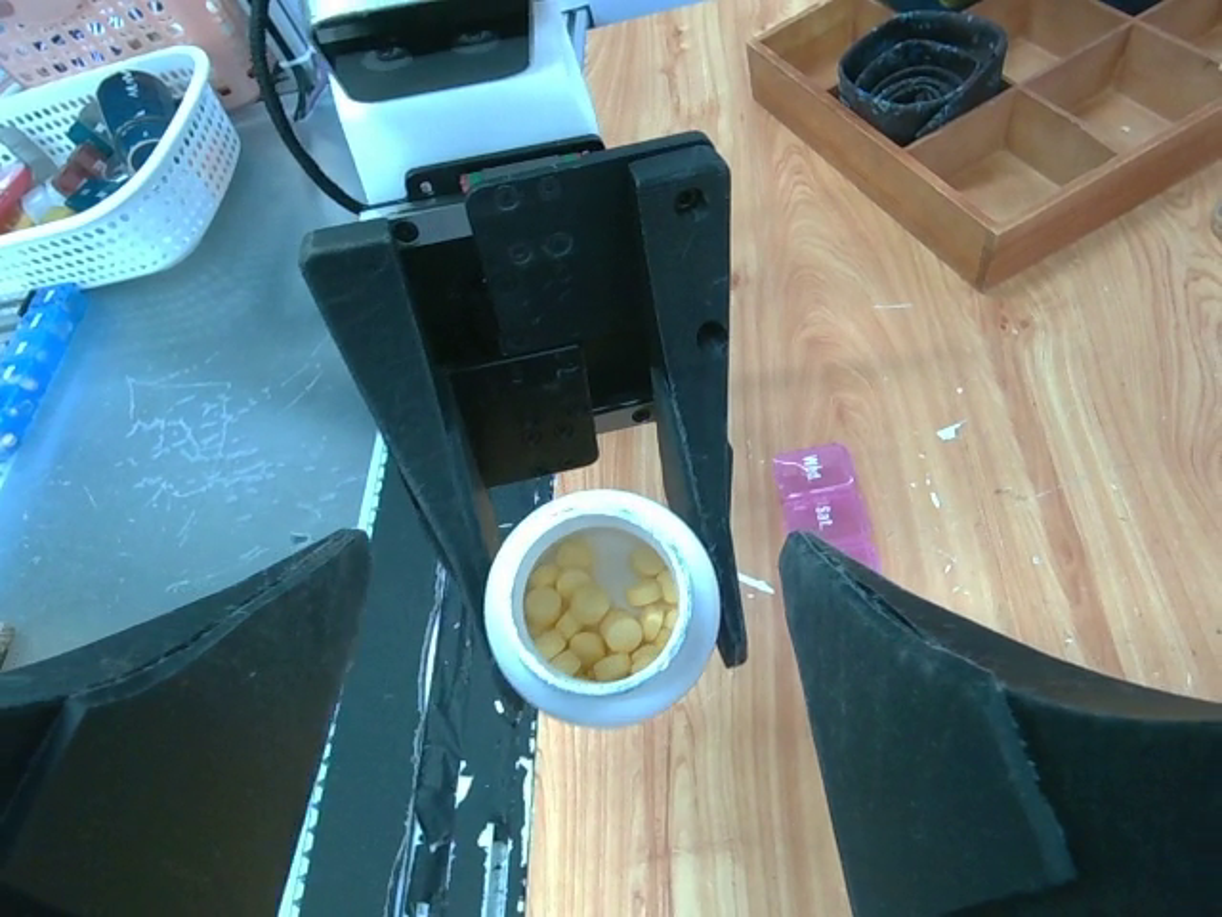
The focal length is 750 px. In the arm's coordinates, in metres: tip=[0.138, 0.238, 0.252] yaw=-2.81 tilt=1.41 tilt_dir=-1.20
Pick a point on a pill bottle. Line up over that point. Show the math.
Pill bottle: at (613, 520)
Going straight down, the gripper lands at: (596, 585)
Offset right in the picture ≈ 0.007 m
Offset up in the picture ≈ 0.007 m
Picture right, in the arm's axes = (cos(yaw), sin(yaw)) = (cos(-2.81), sin(-2.81)) = (-0.946, -0.326)
Picture up, in the arm's axes = (-sin(yaw), cos(yaw)) = (0.326, -0.946)
Move = offset right × picture right + offset up × picture up = 0.007 × (-0.946, -0.326) + 0.007 × (0.326, -0.946) = (-0.004, -0.009) m
New position = tip + move = (0.138, 0.238) + (-0.004, -0.009) = (0.134, 0.229) m
Distance to move = √((-0.004)² + (-0.009)²) = 0.010 m
Already lined up (within 0.02 m)? 0.010 < 0.02, so yes
